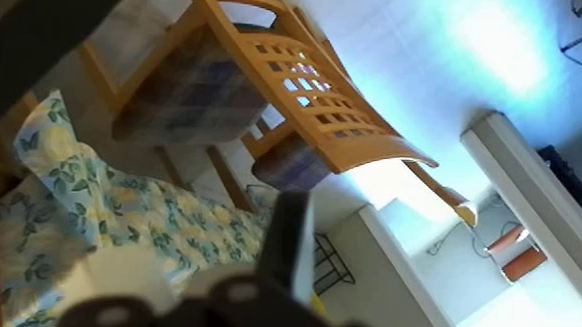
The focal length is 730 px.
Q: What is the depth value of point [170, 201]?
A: 93.4 inches
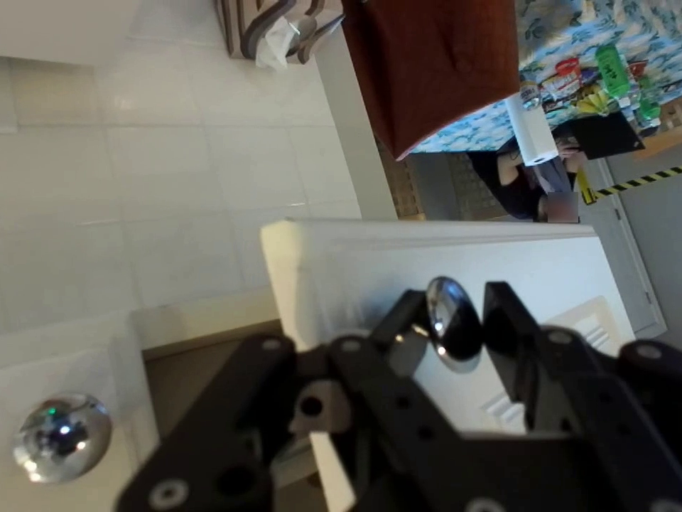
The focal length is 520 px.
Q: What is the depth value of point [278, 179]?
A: 28.1 inches
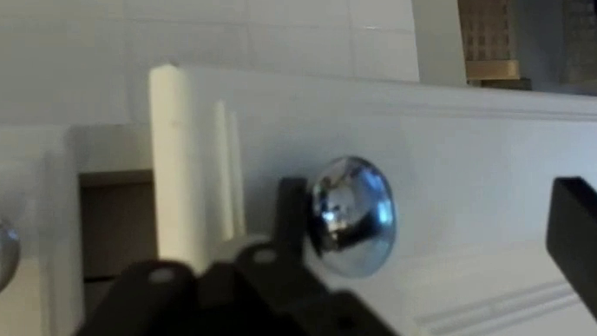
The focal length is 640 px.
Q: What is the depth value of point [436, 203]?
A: 7.8 inches
